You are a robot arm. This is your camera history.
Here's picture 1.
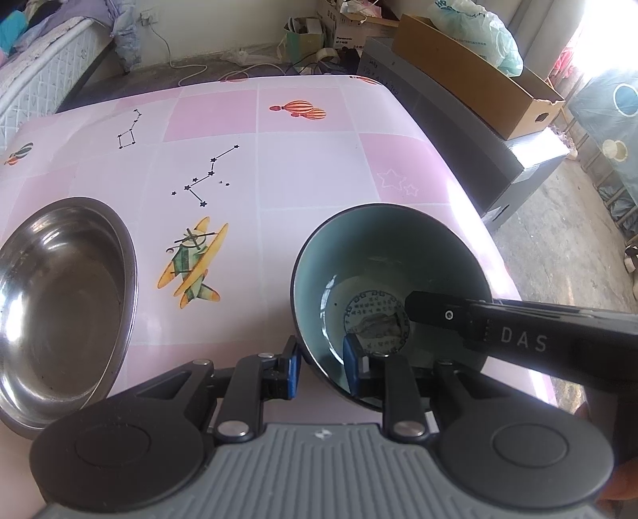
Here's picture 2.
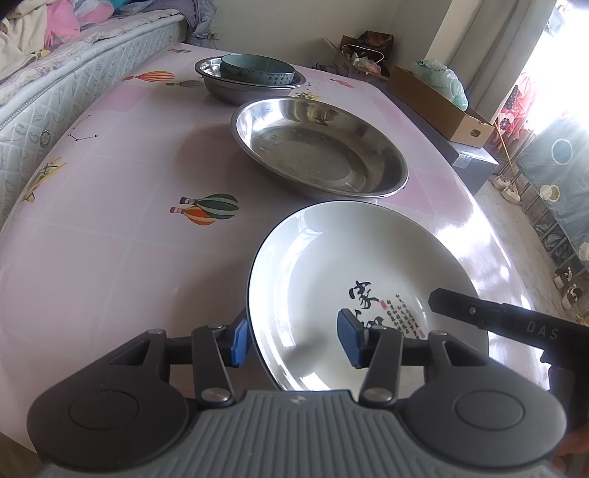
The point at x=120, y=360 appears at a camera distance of 6.9cm.
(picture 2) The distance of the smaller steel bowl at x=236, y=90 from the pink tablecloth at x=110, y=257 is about 26.4cm.
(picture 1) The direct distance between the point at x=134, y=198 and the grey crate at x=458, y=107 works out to 63.3cm.
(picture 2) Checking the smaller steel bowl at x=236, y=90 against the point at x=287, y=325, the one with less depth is the point at x=287, y=325.
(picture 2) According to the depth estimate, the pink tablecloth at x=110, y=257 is 16.7cm from the camera.
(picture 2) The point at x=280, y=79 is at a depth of 33.3cm.
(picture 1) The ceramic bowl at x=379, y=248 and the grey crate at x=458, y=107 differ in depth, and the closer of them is the ceramic bowl.
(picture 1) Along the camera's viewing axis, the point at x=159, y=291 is 19.0cm out.
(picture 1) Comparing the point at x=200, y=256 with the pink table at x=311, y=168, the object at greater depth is the pink table at x=311, y=168.
